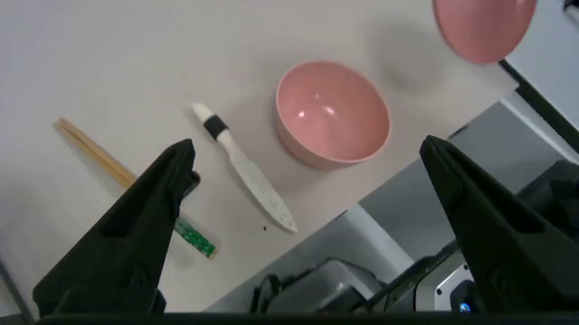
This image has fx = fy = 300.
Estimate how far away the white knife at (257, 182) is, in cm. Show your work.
Real span ≈ 20.3 cm
Opposite edges: (197, 102), (294, 232)
Span in pixels = √((294 - 197)² + (232 - 102)²) = 162 px
Depth = focal length · real span / span in pixels = 300 · 20.3 / 162 = 37.6 cm
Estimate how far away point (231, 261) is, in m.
0.32
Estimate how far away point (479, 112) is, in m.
0.55
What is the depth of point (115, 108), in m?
0.36
